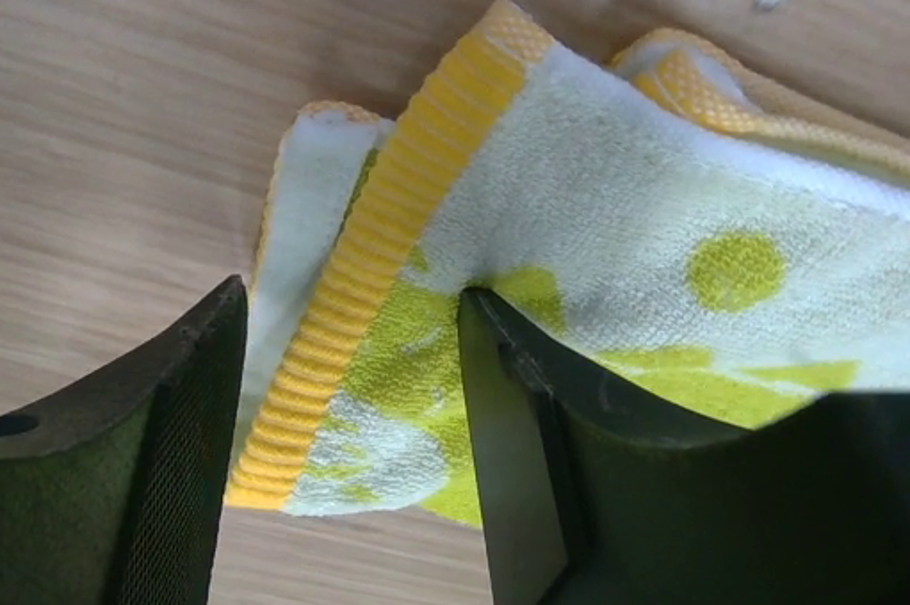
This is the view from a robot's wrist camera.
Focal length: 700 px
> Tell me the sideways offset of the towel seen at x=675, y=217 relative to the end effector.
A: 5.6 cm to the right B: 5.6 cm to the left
A
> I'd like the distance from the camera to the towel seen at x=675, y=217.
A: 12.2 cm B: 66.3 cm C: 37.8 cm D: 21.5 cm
A
